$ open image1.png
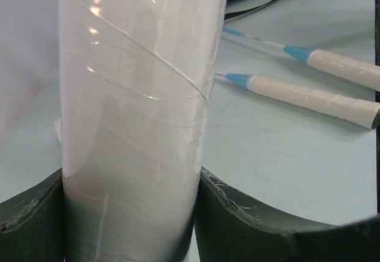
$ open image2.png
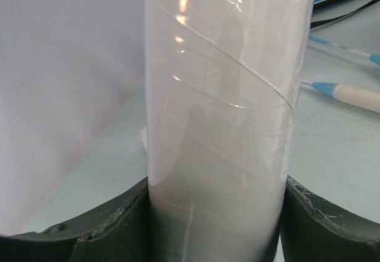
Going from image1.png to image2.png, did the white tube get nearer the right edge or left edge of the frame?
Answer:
right edge
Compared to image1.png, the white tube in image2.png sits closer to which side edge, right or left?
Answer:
right
